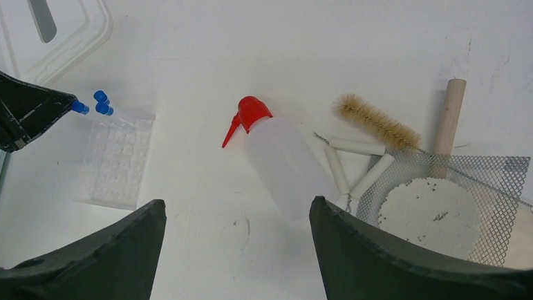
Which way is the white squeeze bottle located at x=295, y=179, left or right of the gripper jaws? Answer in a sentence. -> Compared with the jaws, the white squeeze bottle located at x=295, y=179 is off to the right.
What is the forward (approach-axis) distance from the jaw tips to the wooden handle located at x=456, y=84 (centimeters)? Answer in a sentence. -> For the fingertips to be even with the wooden handle located at x=456, y=84, the arm must advance 15.2cm.
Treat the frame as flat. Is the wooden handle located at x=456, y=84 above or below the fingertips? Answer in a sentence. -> The wooden handle located at x=456, y=84 appears above the fingertips in the frame.
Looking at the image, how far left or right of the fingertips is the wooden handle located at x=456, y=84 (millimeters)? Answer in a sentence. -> The sideways correction needed to align the end effector with the wooden handle located at x=456, y=84 is 201mm right.
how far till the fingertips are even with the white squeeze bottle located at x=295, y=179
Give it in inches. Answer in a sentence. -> The gripper's remaining advance to be level with the white squeeze bottle located at x=295, y=179 is 3.8in.
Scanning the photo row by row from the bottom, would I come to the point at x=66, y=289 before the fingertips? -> Yes.
